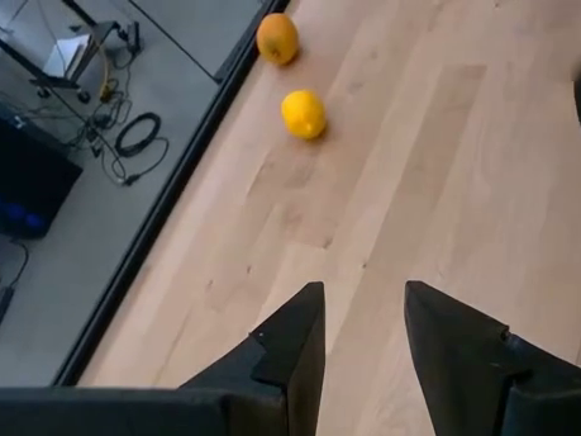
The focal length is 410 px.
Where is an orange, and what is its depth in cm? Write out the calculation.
Pixel: (276, 36)
Endpoints: (256, 38), (298, 38)
Size in the image = 298 - 256 = 42 px
Real size ≈ 5.8 cm
Distance from the camera = focal length × real size / size in the image = 410 × 5.8 / 42 = 56.6 cm
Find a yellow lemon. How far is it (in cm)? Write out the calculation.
Pixel: (301, 109)
Endpoints: (297, 90), (309, 138)
Size in the image = √((309 - 297)² + (138 - 90)²) = 49 px
Real size ≈ 5.8 cm
Distance from the camera = focal length × real size / size in the image = 410 × 5.8 / 49 = 48.5 cm
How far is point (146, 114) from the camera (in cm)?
240.0
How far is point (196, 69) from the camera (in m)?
2.39
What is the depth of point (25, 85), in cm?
280.0
